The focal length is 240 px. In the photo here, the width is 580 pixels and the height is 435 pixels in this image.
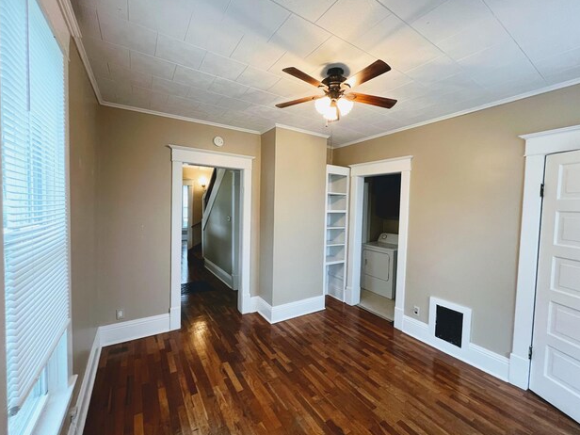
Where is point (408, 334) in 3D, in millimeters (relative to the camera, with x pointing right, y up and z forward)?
(1468, -1457, 3068)

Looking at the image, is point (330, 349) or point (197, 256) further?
point (197, 256)

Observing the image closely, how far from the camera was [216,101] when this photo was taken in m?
2.47

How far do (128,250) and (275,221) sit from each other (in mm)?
1717

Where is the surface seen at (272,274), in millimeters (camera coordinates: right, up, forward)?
(-235, -756, 3263)

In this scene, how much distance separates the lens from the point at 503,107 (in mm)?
2302

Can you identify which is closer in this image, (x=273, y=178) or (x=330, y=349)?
(x=330, y=349)

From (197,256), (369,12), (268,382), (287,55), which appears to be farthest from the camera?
(197,256)

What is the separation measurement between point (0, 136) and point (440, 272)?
3409 mm

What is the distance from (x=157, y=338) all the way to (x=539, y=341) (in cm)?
375

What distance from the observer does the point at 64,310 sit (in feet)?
4.38

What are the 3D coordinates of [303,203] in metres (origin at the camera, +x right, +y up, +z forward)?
(0.19, 0.20, 3.47)

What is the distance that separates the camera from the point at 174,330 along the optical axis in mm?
3001

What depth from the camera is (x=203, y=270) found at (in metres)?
5.58

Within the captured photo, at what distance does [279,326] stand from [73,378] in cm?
215

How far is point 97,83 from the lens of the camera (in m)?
2.14

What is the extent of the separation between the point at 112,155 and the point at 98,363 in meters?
2.09

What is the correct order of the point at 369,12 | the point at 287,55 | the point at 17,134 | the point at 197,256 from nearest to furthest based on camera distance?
the point at 17,134 → the point at 369,12 → the point at 287,55 → the point at 197,256

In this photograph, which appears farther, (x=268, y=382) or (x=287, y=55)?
(x=268, y=382)

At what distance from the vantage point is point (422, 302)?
2954 millimetres

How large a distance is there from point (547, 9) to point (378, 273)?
3603 millimetres

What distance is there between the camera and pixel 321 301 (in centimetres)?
371

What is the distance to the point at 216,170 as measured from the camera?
5.34 m
